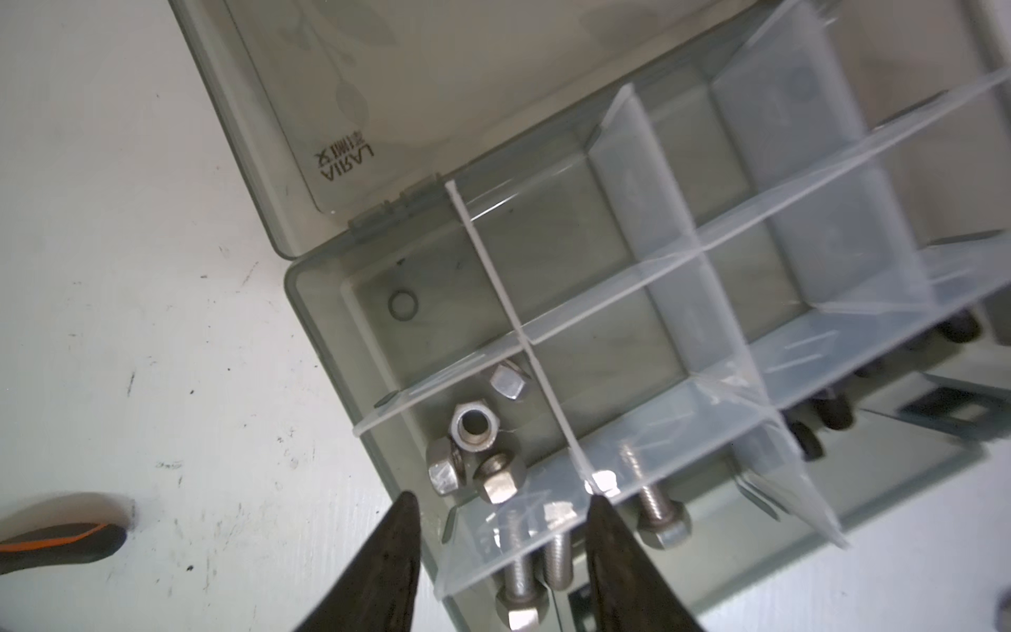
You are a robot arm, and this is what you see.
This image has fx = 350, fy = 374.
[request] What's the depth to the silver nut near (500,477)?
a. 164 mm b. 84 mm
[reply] a
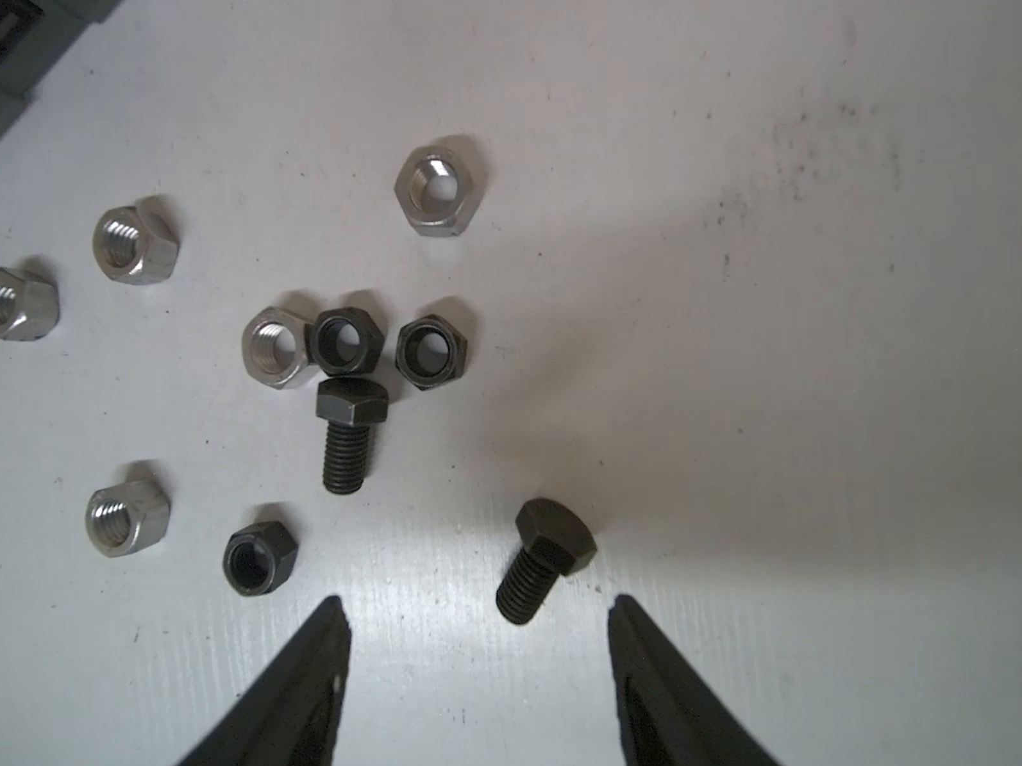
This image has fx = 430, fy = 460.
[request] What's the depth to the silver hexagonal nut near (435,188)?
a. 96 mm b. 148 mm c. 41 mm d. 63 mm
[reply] b
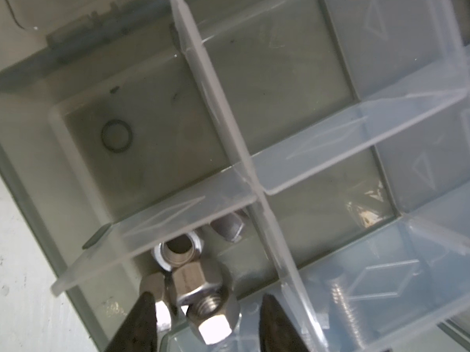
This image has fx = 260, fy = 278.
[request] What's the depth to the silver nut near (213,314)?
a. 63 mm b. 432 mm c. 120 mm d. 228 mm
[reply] c
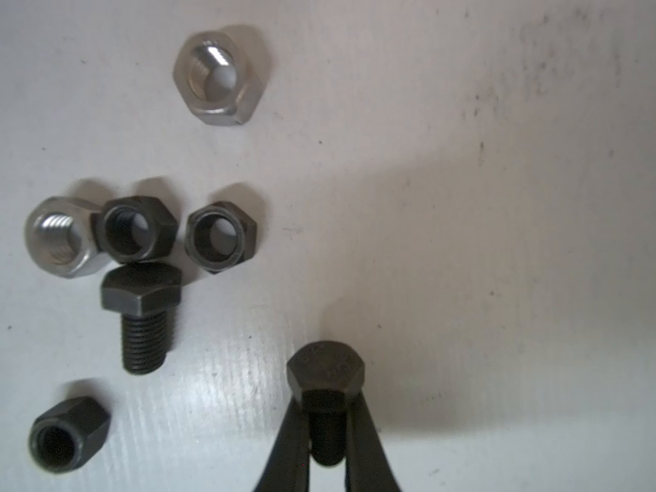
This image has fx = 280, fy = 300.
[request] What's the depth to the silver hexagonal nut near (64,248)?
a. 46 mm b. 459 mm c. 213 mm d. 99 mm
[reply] d
